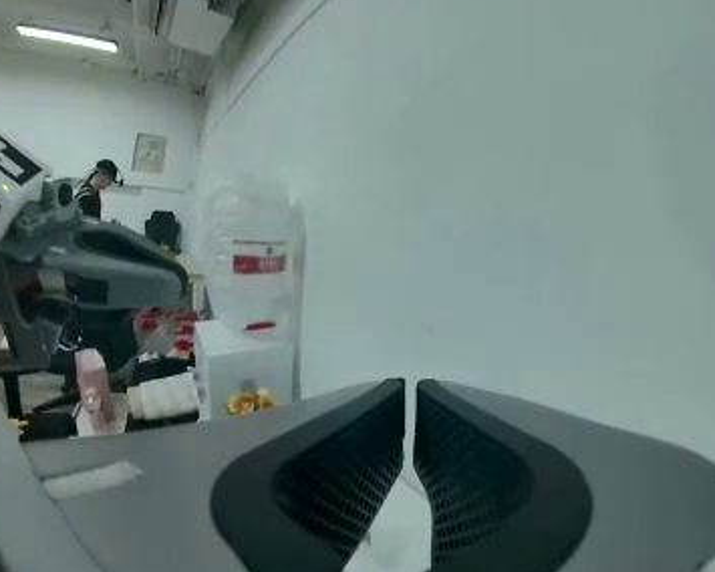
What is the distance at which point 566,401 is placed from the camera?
13.78 inches

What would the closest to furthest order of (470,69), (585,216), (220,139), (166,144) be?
1. (585,216)
2. (470,69)
3. (220,139)
4. (166,144)

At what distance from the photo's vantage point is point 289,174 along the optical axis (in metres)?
1.087

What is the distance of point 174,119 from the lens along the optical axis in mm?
3747

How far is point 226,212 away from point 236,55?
2393 mm

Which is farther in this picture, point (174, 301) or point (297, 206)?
point (297, 206)

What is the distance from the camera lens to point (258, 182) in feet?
2.977

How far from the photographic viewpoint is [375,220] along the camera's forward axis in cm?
67.6

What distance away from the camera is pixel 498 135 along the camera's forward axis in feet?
1.333

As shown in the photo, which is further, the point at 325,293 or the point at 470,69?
the point at 325,293

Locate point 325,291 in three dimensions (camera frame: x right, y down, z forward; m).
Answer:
(-0.090, 0.015, 0.863)

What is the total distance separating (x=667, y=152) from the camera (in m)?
0.215

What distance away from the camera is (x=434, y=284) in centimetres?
54.4

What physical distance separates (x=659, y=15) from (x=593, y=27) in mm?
97

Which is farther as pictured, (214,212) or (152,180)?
(152,180)

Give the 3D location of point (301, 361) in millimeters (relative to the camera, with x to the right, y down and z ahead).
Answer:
(-182, 242, 997)

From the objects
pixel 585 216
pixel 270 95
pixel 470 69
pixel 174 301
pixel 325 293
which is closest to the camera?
pixel 174 301

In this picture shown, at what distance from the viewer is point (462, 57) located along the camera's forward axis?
0.441m

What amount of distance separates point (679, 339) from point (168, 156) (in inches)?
201.59

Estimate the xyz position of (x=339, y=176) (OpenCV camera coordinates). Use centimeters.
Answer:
(-5.5, -29.3, 79.6)

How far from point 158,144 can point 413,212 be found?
4682 millimetres

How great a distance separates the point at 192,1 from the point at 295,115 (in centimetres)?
185.2

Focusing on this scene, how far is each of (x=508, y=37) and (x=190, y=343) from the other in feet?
6.020
